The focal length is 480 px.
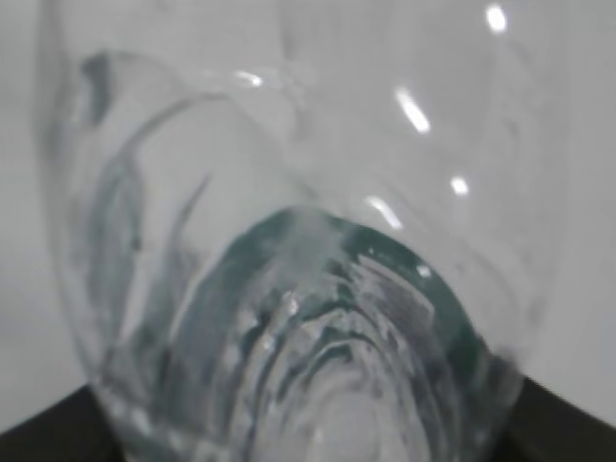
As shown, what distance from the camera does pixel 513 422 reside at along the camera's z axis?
0.070 metres

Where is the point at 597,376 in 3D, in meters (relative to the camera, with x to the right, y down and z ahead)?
(0.210, 0.106, 0.358)

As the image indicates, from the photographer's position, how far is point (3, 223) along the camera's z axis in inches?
7.96

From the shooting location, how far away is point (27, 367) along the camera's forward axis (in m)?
0.194

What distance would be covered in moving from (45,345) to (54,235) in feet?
0.166

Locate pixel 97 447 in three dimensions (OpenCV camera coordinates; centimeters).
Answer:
(-2.7, 2.8, 6.4)

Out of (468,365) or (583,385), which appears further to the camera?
(583,385)

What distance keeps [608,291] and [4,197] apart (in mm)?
377

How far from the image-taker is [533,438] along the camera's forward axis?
65 millimetres

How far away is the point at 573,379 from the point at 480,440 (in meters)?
0.335

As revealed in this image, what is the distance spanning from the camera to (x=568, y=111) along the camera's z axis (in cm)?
34.6

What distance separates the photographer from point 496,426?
2.78 inches

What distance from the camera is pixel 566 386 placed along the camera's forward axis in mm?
355

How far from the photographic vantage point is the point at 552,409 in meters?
0.073

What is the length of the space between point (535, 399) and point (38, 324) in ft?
0.636

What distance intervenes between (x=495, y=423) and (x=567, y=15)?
0.367m

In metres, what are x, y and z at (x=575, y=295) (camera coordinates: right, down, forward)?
(0.191, 0.046, 0.352)

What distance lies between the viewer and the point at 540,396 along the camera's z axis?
7.7 cm

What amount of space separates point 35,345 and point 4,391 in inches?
0.83

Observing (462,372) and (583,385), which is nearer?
(462,372)
